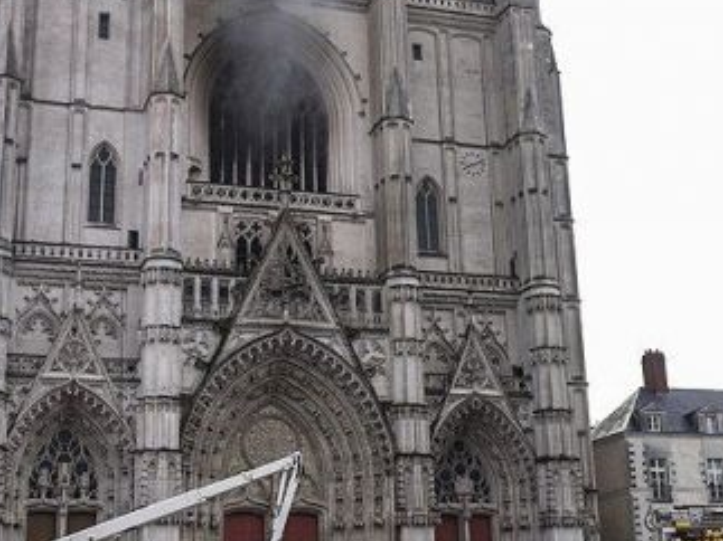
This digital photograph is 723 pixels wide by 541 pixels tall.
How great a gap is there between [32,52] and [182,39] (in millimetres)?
4785

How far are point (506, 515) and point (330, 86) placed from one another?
51.4 ft

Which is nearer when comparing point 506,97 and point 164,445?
point 164,445

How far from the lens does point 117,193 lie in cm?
3602

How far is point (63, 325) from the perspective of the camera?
33111mm

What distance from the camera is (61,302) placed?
3381 cm

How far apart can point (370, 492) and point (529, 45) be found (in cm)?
1697

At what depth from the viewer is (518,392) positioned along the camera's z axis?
3769 cm

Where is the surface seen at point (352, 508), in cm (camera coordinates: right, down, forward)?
(-29, 710, 3472)

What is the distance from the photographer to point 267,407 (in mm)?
35386

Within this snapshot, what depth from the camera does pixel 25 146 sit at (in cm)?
3502

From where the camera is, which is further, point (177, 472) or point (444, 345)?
point (444, 345)

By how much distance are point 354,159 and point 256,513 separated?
12567mm

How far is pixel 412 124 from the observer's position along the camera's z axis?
1564 inches

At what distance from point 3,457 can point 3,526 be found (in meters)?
1.86

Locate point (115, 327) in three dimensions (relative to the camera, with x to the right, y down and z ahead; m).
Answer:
(-7.31, 1.70, 33.98)

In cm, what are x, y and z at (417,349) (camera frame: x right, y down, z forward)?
(167, 240, 3545)

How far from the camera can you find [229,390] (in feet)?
111

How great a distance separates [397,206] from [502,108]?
7058 millimetres

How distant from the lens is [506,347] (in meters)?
38.6
